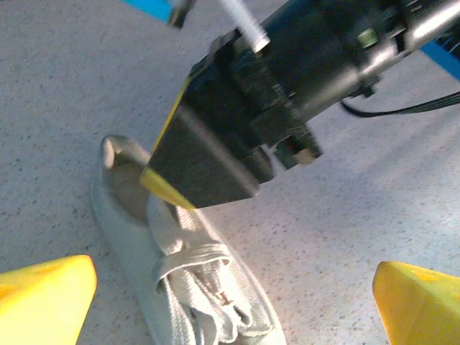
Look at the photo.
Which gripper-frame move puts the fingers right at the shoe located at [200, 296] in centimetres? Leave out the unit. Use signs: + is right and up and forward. (-2.1, -7.6, 5.3)
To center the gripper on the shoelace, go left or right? left
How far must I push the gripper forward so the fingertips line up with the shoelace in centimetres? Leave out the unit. 5.4
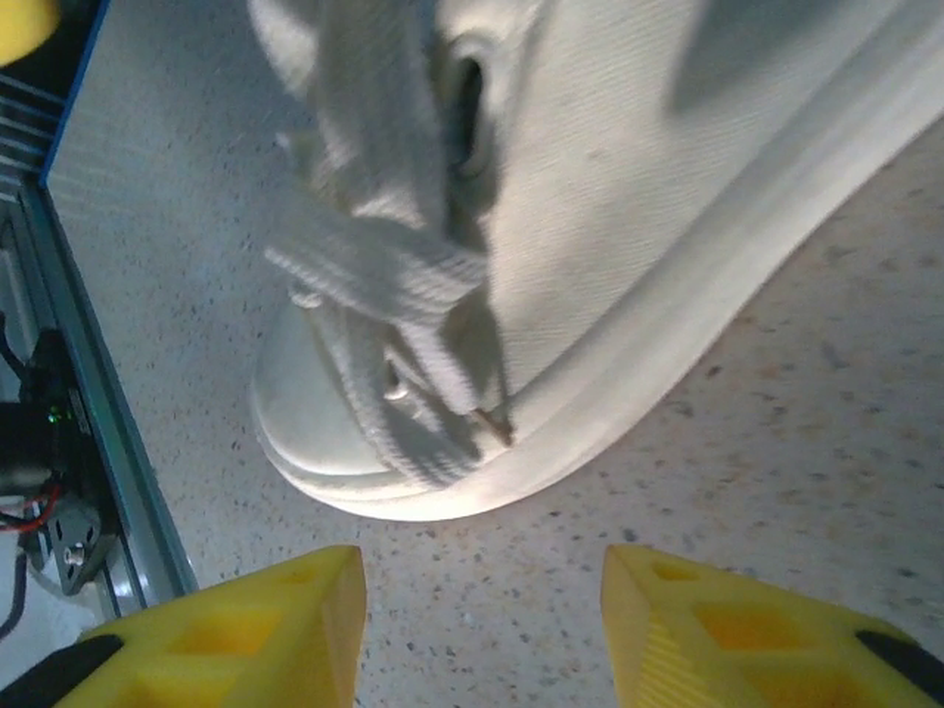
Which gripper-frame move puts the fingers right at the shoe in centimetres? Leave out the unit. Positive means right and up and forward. (1.2, 5.3, 3.9)
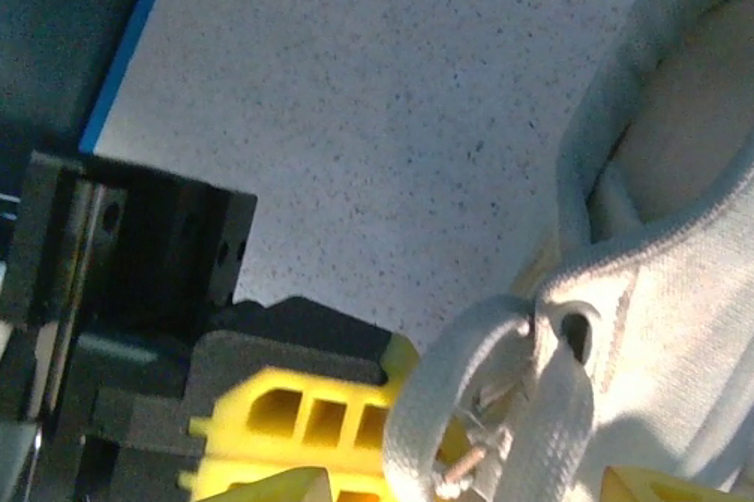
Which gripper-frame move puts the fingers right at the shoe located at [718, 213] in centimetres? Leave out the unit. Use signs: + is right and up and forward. (5.5, 2.9, 5.1)
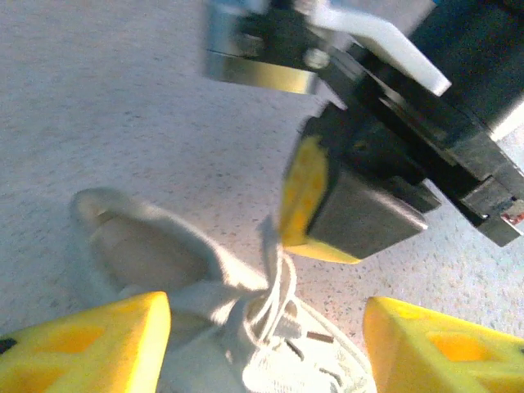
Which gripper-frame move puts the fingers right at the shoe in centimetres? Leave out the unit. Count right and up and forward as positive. (-1.0, -4.7, 3.0)
